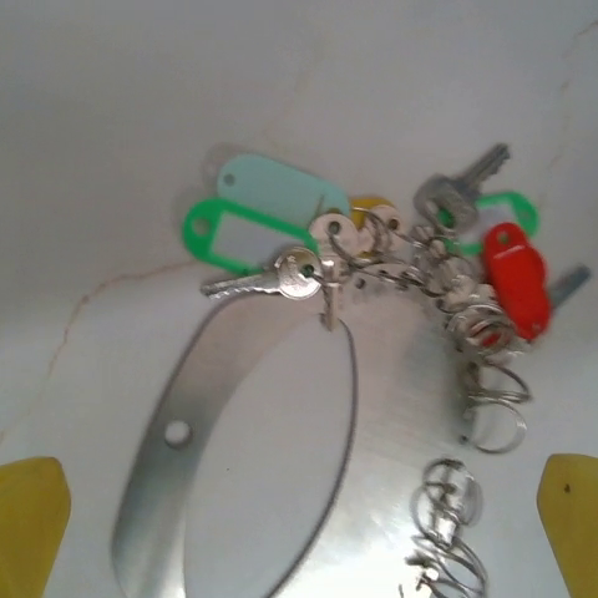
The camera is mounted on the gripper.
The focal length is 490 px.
Operator: False or true: from the camera, it is false that the silver key seen at (x=295, y=274) is left of the red key seen at (x=513, y=262)?
Robot: False
Operator: To find the red key seen at (x=513, y=262) in the image after spotting the silver key seen at (x=295, y=274), should I look left or right?
Robot: Right
